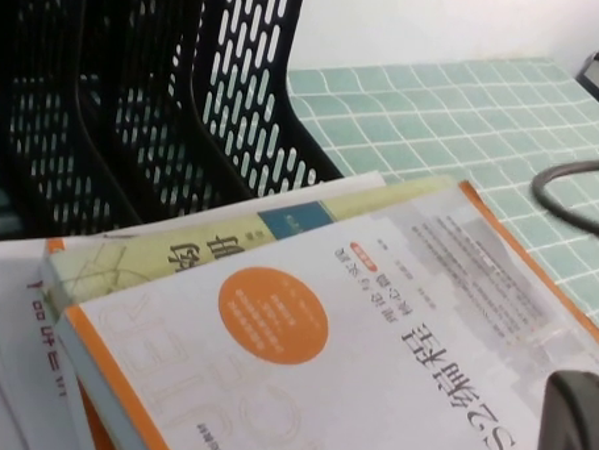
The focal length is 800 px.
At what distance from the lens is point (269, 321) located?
354mm

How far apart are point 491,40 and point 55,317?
0.800 m

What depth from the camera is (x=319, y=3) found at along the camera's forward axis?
0.796m

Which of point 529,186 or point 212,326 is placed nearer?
point 212,326

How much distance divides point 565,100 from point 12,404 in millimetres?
880

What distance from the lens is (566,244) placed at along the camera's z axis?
0.802 meters

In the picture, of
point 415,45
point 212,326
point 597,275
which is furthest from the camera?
point 415,45

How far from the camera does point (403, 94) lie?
894 mm

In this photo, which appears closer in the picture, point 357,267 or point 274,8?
point 357,267

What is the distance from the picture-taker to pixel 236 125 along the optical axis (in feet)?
2.055

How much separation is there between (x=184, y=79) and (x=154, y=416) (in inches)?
12.65

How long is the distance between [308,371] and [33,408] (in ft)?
0.385

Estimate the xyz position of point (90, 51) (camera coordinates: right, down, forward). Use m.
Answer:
(-0.163, -0.135, 0.630)

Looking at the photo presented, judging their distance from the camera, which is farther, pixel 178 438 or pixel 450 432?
pixel 450 432

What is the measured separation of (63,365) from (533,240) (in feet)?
1.800

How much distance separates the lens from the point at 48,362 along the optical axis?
353 millimetres

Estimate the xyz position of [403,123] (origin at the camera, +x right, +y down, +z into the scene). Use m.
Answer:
(0.110, -0.108, 0.849)

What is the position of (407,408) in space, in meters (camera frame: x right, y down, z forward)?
(0.047, 0.081, 0.352)

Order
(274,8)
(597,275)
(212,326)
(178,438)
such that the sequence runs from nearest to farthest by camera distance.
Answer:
(178,438) < (212,326) < (274,8) < (597,275)

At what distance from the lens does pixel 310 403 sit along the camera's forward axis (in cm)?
33.3

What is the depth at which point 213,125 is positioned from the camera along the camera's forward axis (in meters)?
0.655

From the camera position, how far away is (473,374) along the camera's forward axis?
382 mm

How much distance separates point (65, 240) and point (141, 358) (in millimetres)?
92
